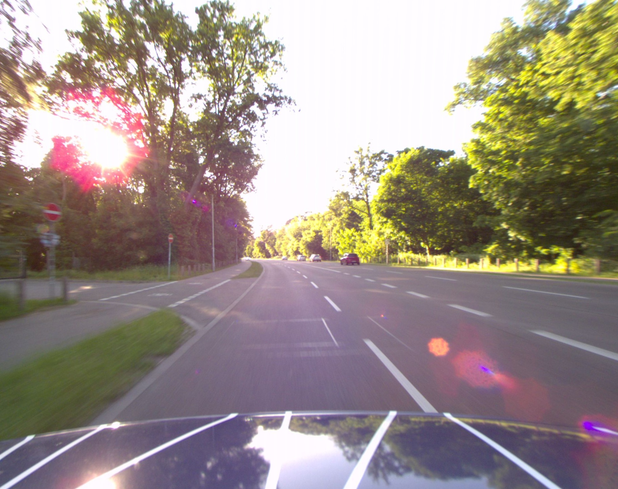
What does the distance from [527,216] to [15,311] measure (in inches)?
1082

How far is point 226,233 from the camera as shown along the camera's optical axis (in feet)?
162

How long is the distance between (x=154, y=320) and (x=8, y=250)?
346cm

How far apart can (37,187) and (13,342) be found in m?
7.87

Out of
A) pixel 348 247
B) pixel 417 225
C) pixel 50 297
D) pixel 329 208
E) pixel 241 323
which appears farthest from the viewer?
pixel 329 208

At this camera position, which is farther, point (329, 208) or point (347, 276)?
point (329, 208)

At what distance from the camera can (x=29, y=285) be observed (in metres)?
17.9

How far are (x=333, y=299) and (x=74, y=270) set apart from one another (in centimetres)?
2443

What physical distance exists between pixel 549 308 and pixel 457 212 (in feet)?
95.7

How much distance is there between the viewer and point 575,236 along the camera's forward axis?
2187 centimetres

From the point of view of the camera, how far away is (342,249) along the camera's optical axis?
6526cm

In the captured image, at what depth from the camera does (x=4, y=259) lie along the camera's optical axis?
6.20 m

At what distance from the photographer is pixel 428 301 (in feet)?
32.8

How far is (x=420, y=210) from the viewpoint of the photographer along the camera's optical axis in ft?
117

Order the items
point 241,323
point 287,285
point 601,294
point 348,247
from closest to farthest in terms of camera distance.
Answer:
1. point 241,323
2. point 601,294
3. point 287,285
4. point 348,247

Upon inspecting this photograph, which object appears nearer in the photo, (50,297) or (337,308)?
(337,308)

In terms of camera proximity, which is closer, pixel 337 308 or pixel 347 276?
pixel 337 308

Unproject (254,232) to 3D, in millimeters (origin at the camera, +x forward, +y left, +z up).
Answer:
(78851, 14238, 3051)

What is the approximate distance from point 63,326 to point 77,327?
0.41 meters

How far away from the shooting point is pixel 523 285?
42.5ft

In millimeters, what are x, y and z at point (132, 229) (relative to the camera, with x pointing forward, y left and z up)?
(25251, 15047, 1308)

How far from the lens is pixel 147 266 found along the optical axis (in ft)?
85.8

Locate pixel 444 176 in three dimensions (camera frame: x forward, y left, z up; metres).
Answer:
(36.78, -15.25, 7.67)
